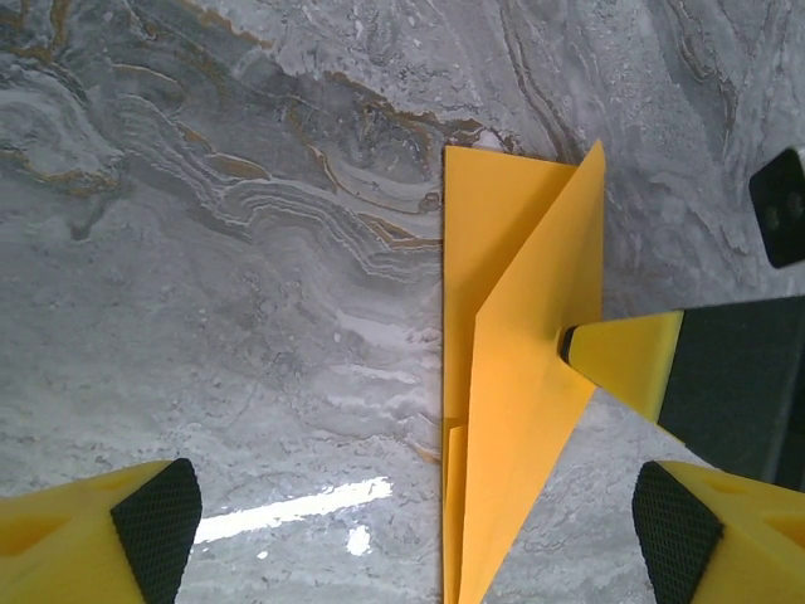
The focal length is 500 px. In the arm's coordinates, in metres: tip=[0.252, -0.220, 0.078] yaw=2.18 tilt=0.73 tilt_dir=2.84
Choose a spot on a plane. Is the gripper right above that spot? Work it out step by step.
Plane: at (516, 378)
Where the gripper would land: (287, 416)
Gap right in the picture: about 0.090 m
Gap up in the picture: about 0.003 m
Picture right, in the arm's axes = (cos(yaw), sin(yaw)) = (cos(2.18), sin(2.18)) = (-0.572, 0.820)
Picture up, in the arm's axes = (-sin(yaw), cos(yaw)) = (-0.820, -0.572)
Move = gap right * picture right + gap up * picture up = 0.090 * (-0.572, 0.820) + 0.003 * (-0.820, -0.572) = (-0.054, 0.072) m
New position = tip + move = (0.252, -0.220) + (-0.054, 0.072) = (0.198, -0.148) m
Distance to move = sqrt((-0.054)^2 + 0.072^2) = 0.090 m
Lined up (within 0.02 m)? 0.090 >= 0.02, so no
